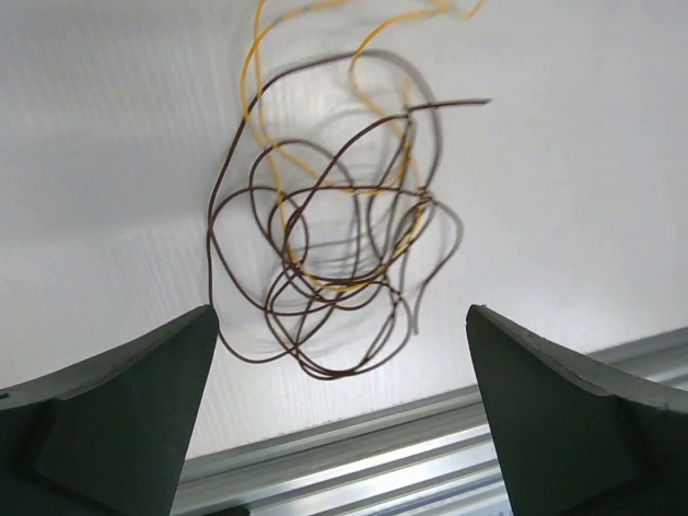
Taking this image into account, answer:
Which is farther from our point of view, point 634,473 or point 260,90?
point 260,90

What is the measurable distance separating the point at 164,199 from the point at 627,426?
0.198 m

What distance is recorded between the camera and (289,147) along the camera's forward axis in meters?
0.210

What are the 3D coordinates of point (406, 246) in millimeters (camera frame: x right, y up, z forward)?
(35, 6, 239)

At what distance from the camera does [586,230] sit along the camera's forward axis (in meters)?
0.276

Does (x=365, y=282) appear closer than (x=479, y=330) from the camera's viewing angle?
No

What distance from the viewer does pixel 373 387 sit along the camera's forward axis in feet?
0.911

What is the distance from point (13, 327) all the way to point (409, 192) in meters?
0.211

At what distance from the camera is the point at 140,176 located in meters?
0.198

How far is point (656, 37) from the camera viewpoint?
240mm

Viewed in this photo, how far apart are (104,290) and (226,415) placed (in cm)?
10.3

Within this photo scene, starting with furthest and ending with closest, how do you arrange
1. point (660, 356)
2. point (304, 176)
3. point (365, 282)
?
point (660, 356) > point (365, 282) > point (304, 176)

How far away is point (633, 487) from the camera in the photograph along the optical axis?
0.210 feet

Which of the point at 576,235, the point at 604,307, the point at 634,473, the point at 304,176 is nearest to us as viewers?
the point at 634,473

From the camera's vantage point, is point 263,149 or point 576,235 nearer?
point 263,149

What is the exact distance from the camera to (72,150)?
7.39 inches

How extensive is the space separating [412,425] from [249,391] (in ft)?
0.395

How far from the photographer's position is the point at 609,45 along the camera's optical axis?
234mm

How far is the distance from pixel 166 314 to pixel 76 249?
2.08 inches

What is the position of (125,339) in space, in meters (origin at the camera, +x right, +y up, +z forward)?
(-0.115, -0.043, 0.224)

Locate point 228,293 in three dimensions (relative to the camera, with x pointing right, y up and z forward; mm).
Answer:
(-62, -19, 229)

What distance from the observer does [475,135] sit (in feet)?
0.764

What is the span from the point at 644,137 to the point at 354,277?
0.199 m
